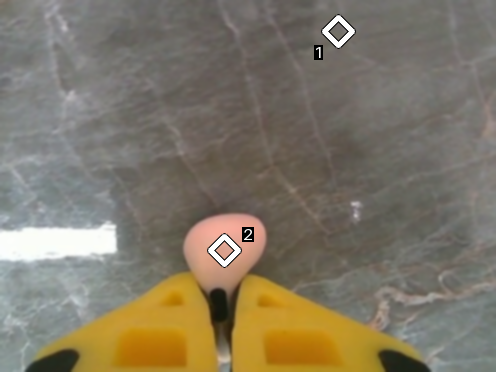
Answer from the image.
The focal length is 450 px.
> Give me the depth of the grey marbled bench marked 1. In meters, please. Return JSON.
{"answer_m": 0.084}
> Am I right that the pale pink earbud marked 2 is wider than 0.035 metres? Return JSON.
{"answer": false}
